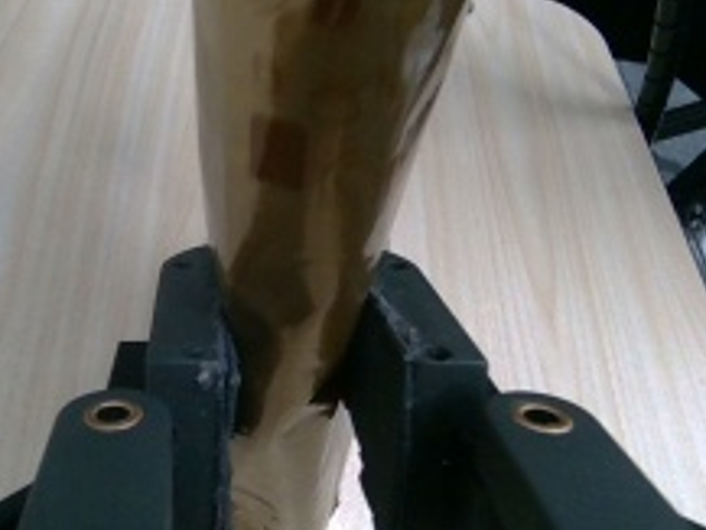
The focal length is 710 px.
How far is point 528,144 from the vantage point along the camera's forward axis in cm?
27.8

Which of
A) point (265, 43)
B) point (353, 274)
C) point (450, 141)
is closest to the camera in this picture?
point (265, 43)

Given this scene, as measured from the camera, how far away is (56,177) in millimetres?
182

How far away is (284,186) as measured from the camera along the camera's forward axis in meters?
0.07

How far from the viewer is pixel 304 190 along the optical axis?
66 millimetres

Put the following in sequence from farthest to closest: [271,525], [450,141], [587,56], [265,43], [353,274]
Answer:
[587,56], [450,141], [271,525], [353,274], [265,43]

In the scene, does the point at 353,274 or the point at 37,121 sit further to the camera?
the point at 37,121

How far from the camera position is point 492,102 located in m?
0.29

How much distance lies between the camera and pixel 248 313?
3.16 inches

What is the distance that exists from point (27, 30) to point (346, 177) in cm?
19.1

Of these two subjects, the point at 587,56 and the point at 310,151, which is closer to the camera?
the point at 310,151

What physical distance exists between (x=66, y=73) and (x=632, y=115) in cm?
23.3

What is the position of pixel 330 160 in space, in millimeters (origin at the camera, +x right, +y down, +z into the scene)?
(-2, -9, 64)

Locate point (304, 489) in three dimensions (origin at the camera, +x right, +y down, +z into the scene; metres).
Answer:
(-0.007, 0.031, 0.099)

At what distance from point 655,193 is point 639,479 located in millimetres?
244

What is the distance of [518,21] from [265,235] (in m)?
0.30

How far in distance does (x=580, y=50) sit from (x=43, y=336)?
27.6 cm

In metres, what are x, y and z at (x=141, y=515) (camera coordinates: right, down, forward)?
(-0.017, 0.020, 0.055)

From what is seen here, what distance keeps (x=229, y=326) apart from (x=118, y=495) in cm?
3.0

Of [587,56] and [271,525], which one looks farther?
[587,56]

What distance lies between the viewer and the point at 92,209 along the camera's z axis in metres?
0.18

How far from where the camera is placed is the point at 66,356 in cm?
15.4

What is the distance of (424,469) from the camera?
0.08 m
